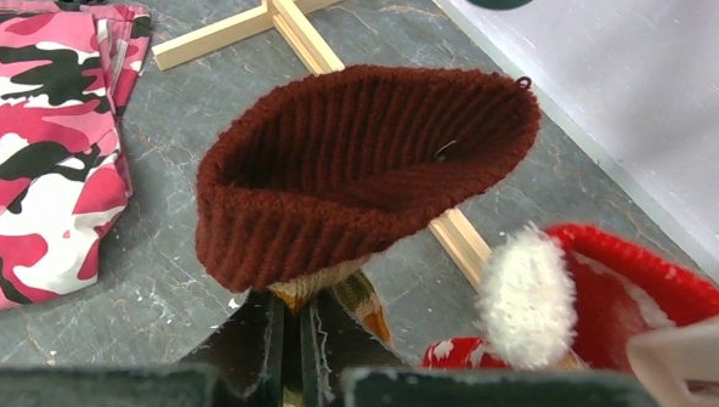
Q1. Okay, the spot at pixel (357, 301) versus the spot at pixel (213, 343): which one's closer to the camera?
A1. The spot at pixel (213, 343)

Q2. If you measured from the camera, would the spot at pixel (420, 339) or the spot at pixel (306, 177) be closer?
A2. The spot at pixel (306, 177)

Q3. Is it the case that the spot at pixel (320, 119) is closer to the camera than the spot at pixel (552, 197)? Answer yes or no.
A3. Yes

Q4. Work out how far the spot at pixel (434, 242) is from the camera's viewpoint.
A4. 45.2 cm

